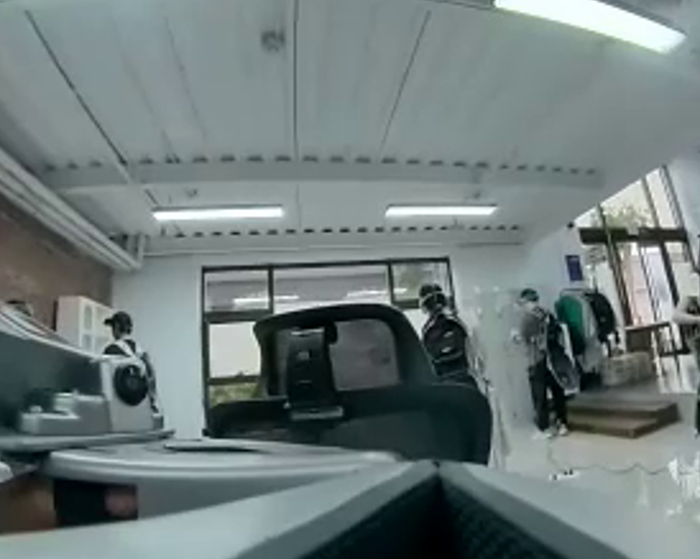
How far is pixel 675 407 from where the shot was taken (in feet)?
7.668

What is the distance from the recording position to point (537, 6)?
126.1 centimetres

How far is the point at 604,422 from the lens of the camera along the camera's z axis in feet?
8.778

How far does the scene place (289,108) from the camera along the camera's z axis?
2.472m

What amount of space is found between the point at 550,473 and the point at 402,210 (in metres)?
2.462

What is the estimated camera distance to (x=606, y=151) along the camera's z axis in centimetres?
294.9

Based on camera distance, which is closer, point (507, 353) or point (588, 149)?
point (588, 149)

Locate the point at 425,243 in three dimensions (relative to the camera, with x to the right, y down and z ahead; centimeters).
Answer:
(88.5, -42.7, 451.6)

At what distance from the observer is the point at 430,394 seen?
0.544 metres

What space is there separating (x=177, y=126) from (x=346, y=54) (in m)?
1.320

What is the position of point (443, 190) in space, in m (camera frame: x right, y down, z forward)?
(0.915, -0.903, 3.723)

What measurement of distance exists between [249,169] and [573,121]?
263.6 cm

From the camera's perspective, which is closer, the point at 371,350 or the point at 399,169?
the point at 371,350

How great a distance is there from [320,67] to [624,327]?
424.4 centimetres

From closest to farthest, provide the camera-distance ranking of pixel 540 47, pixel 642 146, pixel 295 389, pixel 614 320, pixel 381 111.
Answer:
pixel 295 389 → pixel 540 47 → pixel 381 111 → pixel 642 146 → pixel 614 320

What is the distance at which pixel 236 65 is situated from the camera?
2071 millimetres

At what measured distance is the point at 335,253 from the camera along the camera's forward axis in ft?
14.697

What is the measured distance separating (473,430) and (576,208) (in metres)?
3.971

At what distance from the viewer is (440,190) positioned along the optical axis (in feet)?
12.224

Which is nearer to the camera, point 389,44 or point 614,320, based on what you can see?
point 389,44

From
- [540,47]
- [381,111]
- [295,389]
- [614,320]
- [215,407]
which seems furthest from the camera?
[614,320]

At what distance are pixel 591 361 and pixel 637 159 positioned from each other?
7.721ft

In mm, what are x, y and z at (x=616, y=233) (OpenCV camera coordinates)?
(3226, -557, 3946)
